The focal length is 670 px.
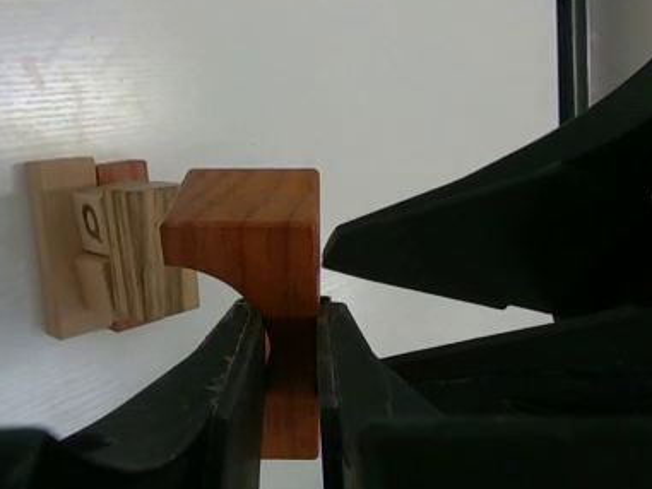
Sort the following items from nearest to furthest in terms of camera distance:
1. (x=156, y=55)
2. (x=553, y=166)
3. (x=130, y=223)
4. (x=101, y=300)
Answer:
1. (x=553, y=166)
2. (x=130, y=223)
3. (x=101, y=300)
4. (x=156, y=55)

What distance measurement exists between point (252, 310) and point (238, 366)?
0.101 feet

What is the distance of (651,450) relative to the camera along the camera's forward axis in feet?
0.109

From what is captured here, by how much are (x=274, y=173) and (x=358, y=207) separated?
1.181 feet

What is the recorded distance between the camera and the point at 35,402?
1.119 ft

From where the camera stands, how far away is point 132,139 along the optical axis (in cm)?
36.5

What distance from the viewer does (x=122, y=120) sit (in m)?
0.359

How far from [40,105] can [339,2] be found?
0.230 metres

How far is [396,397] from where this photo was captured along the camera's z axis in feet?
0.289

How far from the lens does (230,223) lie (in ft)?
0.418

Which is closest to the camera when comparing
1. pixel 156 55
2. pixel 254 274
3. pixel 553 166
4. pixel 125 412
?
pixel 125 412

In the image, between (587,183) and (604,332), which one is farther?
(587,183)

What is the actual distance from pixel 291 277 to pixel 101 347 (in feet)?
0.868

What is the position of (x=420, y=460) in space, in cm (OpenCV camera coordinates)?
(0.5, 1.1, 3.3)

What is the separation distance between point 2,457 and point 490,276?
0.171m

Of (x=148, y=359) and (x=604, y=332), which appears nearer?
(x=604, y=332)

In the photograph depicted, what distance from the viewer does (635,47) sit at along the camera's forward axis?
85.7 cm

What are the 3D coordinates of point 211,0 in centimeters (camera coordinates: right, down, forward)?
(-6.8, -14.4, 39.1)

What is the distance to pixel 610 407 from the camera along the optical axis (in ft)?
0.458

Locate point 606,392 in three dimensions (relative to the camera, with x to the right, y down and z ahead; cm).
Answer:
(5.7, 3.0, 13.6)

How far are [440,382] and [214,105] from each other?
0.967 feet

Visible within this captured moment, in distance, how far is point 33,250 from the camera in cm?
33.2

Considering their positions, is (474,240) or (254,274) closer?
(254,274)
